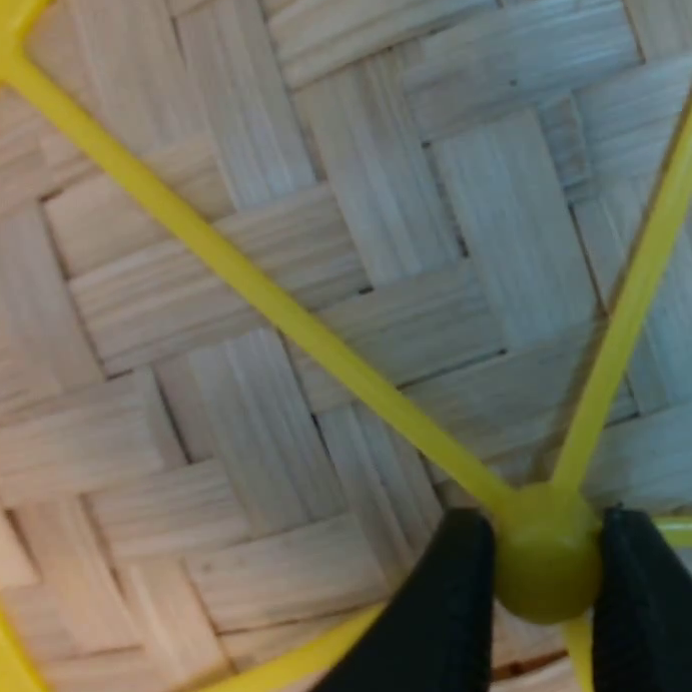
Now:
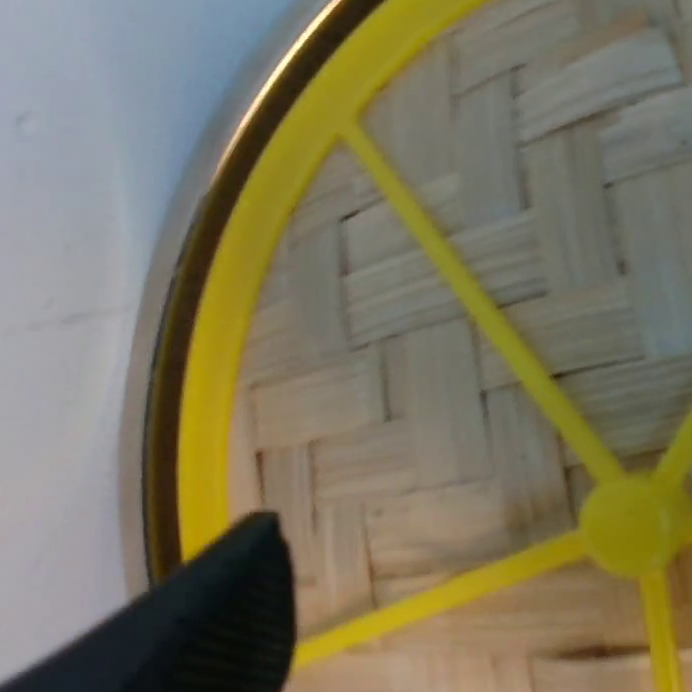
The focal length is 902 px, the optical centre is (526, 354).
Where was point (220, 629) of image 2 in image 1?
on the gripper
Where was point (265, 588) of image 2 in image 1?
on the gripper
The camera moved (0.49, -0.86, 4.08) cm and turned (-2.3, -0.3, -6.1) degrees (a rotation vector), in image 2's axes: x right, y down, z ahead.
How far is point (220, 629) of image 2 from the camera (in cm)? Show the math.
Match in image 1: it moves with the camera, so can't triangulate
Depth ≈ 9.5 cm
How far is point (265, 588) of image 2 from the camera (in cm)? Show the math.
Match in image 1: it moves with the camera, so can't triangulate
Depth ≈ 10.8 cm
